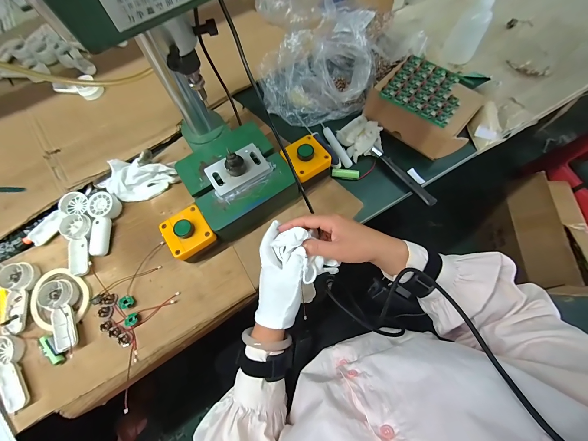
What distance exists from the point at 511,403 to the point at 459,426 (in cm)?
5.0

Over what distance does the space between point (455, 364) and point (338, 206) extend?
28.8 cm

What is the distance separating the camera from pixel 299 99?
1.733 ft

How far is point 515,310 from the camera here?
0.33 m

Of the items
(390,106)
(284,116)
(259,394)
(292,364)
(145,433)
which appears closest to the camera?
(259,394)

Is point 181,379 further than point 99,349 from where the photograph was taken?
Yes

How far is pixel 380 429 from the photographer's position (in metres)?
0.24

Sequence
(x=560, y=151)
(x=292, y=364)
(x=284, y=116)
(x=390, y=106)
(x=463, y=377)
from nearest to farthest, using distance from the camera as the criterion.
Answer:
(x=463, y=377) < (x=292, y=364) < (x=390, y=106) < (x=284, y=116) < (x=560, y=151)

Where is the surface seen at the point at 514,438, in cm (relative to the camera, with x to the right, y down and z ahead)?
(16.8, 16.6, 20.0)

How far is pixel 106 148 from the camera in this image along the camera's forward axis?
1.728 ft

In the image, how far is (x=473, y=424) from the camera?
0.715ft

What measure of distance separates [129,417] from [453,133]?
1.28 meters

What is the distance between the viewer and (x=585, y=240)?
898 mm

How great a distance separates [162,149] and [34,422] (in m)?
0.47

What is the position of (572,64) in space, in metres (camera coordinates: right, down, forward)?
(0.580, -0.325, 0.546)

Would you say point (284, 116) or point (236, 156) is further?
point (284, 116)

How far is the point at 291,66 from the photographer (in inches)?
18.88

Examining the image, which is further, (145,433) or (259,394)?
(145,433)

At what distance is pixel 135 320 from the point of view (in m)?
0.42

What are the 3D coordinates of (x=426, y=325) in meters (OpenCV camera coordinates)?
(0.214, 0.169, 0.424)

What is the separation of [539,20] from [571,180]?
0.79m

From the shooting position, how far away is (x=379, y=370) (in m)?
0.29

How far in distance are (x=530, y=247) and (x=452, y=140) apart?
0.74 meters
